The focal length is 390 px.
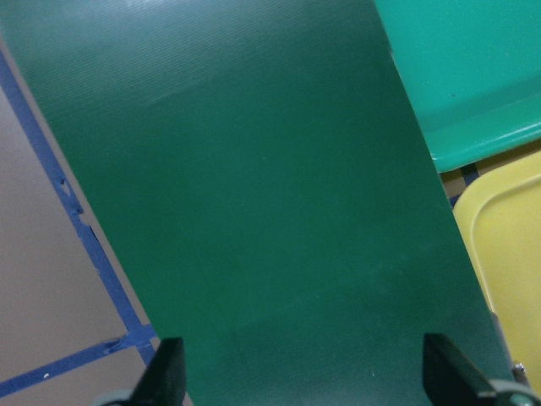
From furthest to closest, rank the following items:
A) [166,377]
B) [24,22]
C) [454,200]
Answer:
[454,200], [24,22], [166,377]

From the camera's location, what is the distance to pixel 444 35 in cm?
23.6

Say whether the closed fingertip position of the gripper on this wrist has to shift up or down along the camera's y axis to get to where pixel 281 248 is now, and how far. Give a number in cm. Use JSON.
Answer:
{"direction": "up", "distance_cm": 3.7}

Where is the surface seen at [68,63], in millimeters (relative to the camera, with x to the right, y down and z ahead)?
(-87, -59, 167)

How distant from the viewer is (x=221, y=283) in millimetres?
183

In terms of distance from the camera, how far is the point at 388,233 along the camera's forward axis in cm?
18.1

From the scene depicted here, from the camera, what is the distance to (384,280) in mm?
184

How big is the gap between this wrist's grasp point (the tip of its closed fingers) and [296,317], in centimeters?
2.6

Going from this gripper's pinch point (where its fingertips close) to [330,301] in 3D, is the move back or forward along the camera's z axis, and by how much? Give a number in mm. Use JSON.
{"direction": "forward", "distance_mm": 25}

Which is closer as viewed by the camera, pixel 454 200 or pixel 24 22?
pixel 24 22

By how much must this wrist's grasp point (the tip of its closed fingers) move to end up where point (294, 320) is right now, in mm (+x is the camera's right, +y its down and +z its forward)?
(-1, -2, 26)

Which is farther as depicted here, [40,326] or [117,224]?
[40,326]

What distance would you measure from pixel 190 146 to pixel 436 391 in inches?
5.27

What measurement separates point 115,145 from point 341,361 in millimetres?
145

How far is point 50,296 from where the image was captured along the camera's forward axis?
25.4 centimetres

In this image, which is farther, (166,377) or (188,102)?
(188,102)

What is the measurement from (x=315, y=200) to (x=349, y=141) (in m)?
0.030

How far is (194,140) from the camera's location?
17.3 centimetres

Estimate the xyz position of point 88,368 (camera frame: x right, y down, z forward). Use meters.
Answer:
(-0.123, 0.111, 0.262)

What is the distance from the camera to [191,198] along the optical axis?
177 mm

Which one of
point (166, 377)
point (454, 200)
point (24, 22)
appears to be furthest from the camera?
point (454, 200)

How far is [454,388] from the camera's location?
0.390ft

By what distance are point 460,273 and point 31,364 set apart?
271 mm

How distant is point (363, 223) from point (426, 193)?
0.032 metres

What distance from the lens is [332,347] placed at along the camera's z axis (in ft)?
0.619

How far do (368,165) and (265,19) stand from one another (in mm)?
77

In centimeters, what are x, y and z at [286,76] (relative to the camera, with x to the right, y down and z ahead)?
(0.6, -5.5, 17.0)
